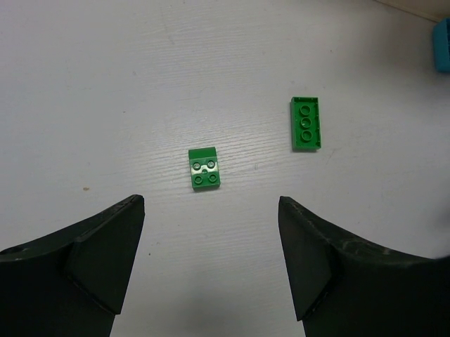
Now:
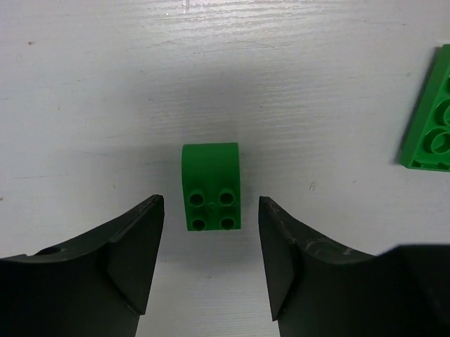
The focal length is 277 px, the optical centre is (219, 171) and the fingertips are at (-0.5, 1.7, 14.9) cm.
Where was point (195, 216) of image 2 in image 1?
[196, 175]
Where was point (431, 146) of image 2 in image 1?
[303, 137]
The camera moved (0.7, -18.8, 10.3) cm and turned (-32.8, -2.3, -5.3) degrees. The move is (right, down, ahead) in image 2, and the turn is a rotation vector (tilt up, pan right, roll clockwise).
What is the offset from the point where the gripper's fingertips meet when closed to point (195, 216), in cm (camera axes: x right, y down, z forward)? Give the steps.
In image 1: (196, 175)
Lens distortion: small
Without the rotation = (196, 175) rotated by (32.8, 2.3, 5.3) degrees = (212, -4)
Parallax in y = -4 - 216 = -220 px
Pixels from centre = -4 - 171 = -175 px
Depth = (focal length * move down - pixels from centre * move ahead) / parallax = (277 * (-18.8) - (-175) * 10.3) / (-220) = (-5207.6 - (-1802.5)) / (-220) = -3405.1 / (-220) = 15.5 cm
Right of the camera = (x - centre x) * depth / focal length = (195 - 219) * 15.5 / 277 = -1.3 cm
Down from the camera = (y - centre y) * depth / focal length = (216 - 171) * 15.5 / 277 = 2.5 cm
From the fingertips = (right, down, depth) - fingertips = (-1.3, 2.5, 15.5) - (-0.5, 1.7, 14.9) = (-0.8, 0.8, 0.6) cm
Between the fingers? yes
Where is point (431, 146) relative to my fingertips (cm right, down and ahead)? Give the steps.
In image 1: (303, 137)
Lens distortion: small
Without the rotation = (303, 137) rotated by (32.8, 2.3, 5.3) degrees = (354, -49)
Parallax in y = -49 - 146 = -195 px
Pixels from centre = -49 - 171 = -220 px
Depth = (focal length * move down - pixels from centre * move ahead) / parallax = (277 * (-18.8) - (-220) * 10.3) / (-195) = (-5207.6 - (-2266)) / (-195) = -2941.6 / (-195) = 15.1 cm
Right of the camera = (x - centre x) * depth / focal length = (431 - 219) * 15.1 / 277 = 11.6 cm
Down from the camera = (y - centre y) * depth / focal length = (146 - 171) * 15.1 / 277 = -1.4 cm
From the fingertips = (right, down, depth) - fingertips = (11.6, -1.4, 15.1) - (-0.5, 1.7, 14.9) = (12.1, -3.1, 0.2) cm
Between the fingers? no
